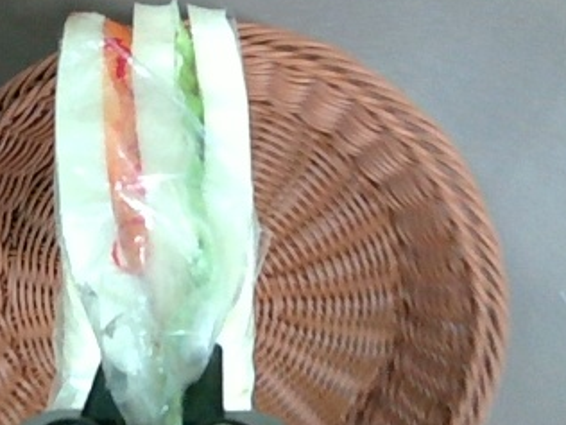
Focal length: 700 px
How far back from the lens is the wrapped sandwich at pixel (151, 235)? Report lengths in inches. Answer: 5.3 in
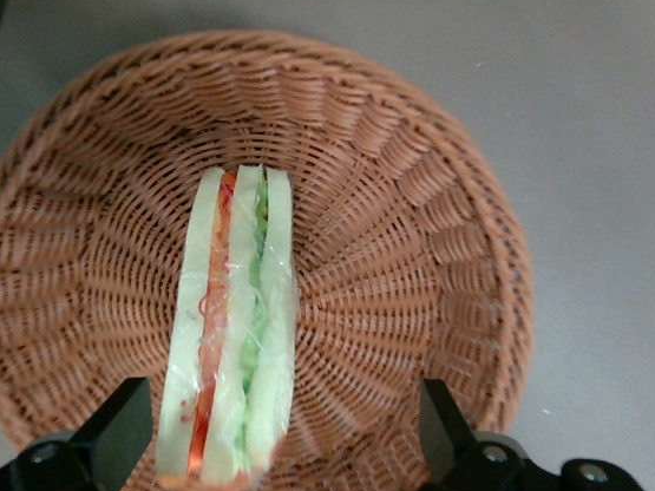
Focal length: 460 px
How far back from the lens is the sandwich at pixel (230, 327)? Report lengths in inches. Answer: 8.0 in
